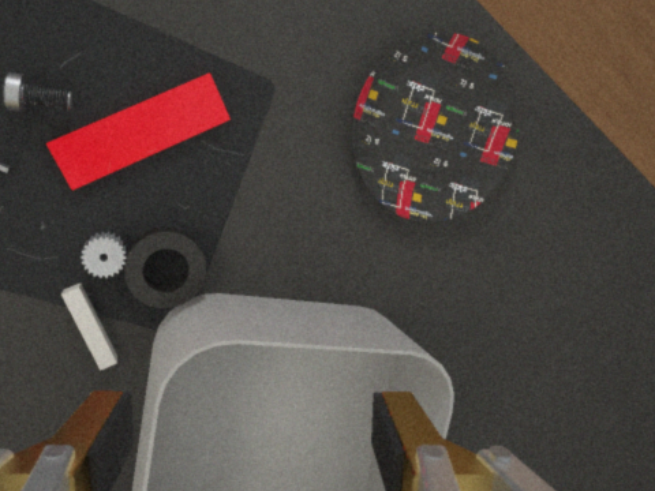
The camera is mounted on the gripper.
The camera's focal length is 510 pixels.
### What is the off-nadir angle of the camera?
24°

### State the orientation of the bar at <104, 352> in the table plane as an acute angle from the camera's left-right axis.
72°

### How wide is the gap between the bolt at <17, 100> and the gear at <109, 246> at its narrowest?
8.4 centimetres

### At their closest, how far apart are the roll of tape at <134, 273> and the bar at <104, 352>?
3.1 centimetres

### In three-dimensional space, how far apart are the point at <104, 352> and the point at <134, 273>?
6.5 centimetres

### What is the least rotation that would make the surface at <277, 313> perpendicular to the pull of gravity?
90°

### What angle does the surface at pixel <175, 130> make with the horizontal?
0°

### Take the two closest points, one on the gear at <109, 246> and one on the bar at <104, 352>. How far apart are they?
1.4 centimetres

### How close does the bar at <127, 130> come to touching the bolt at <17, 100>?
1.4 centimetres

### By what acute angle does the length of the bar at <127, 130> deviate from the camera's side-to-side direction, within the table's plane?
22°

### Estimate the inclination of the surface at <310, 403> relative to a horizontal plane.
0°

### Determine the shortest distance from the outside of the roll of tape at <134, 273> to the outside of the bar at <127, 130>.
4.8 centimetres

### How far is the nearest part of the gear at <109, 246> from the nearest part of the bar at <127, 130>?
3.4 centimetres

